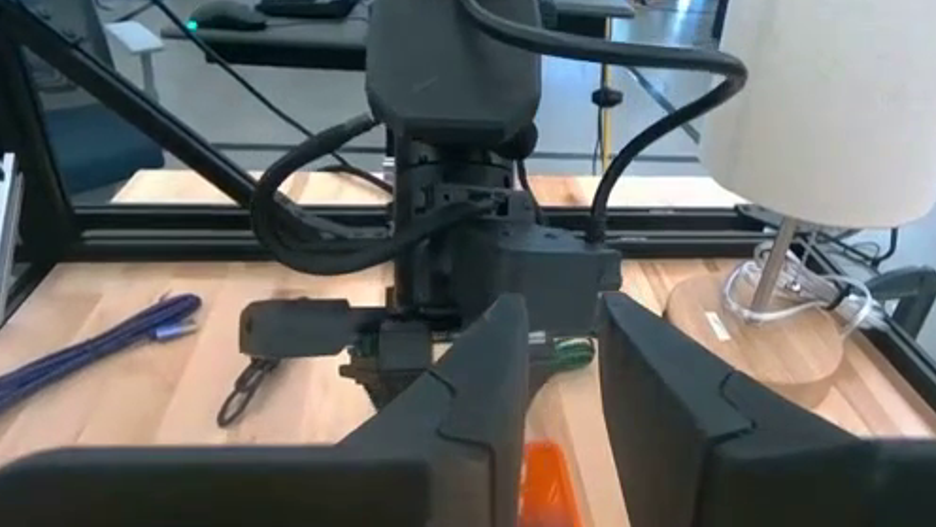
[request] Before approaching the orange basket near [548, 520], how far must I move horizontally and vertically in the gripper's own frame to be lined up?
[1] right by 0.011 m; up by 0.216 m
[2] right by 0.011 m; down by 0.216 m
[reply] 2
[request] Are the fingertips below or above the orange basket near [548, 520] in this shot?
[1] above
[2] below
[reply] 1
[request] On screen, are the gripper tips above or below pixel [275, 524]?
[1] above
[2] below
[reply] 1
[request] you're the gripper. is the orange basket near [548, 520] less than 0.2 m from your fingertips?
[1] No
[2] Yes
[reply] 1
